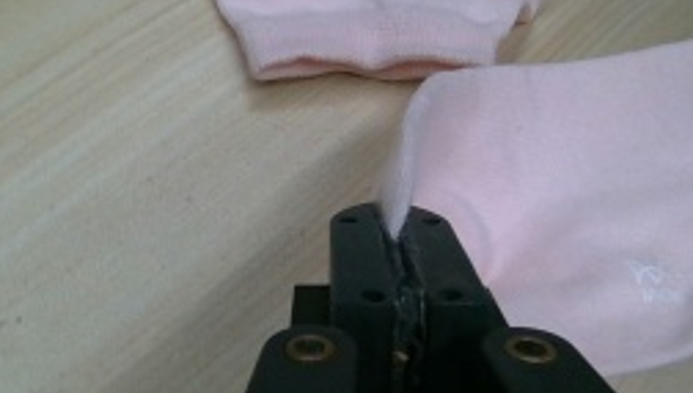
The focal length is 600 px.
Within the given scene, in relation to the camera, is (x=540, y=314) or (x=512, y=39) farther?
(x=512, y=39)

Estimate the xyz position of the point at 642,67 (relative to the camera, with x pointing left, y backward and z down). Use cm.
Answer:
(-7.3, -15.1, -3.2)

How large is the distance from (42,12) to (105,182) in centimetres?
5.3

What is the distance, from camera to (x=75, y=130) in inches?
5.52

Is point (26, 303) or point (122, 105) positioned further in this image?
point (122, 105)

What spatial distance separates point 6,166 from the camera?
0.13 metres

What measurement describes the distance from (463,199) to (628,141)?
4.5 centimetres

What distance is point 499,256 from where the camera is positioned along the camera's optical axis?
13.0 centimetres

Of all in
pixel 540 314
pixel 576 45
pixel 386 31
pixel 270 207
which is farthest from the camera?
pixel 576 45

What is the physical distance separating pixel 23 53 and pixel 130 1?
1.22 inches

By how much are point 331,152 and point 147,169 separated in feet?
0.15

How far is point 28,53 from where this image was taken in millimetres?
147

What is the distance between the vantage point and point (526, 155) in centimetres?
14.0

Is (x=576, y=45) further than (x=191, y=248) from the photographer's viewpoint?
Yes

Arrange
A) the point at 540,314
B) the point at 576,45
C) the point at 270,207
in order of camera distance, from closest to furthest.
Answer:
the point at 540,314
the point at 270,207
the point at 576,45

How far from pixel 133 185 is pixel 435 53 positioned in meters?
0.09

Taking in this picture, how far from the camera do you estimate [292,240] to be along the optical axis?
0.455ft

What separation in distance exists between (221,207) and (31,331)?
47mm

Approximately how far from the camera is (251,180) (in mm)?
144

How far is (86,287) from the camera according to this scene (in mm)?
124

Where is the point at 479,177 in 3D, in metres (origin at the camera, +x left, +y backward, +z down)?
(-0.030, -0.137, -0.004)

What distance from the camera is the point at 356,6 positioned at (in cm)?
17.4

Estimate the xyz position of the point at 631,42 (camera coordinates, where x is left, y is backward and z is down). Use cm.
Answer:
(-8.9, -19.1, -4.8)
